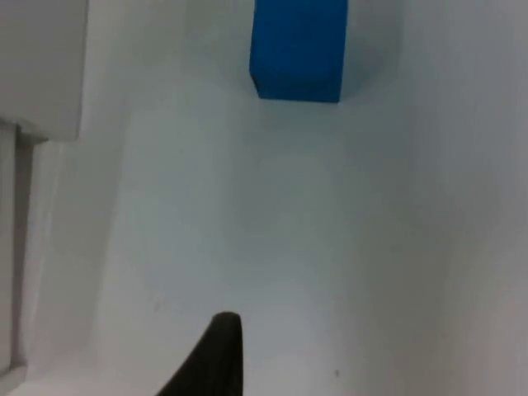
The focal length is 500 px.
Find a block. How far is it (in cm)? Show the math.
Position in the image: (299, 48)
Opposite edges: (251, 46), (344, 52)
Apparent size = sqrt((344 - 251)^2 + (52 - 46)^2) = 93 px
Actual size: about 4.6 cm
Distance = focal length * actual size / apparent size = 500 * 4.6 / 93 = 24.7 cm
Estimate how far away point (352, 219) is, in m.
0.292
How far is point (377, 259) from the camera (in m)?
0.289
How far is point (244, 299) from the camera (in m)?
0.296
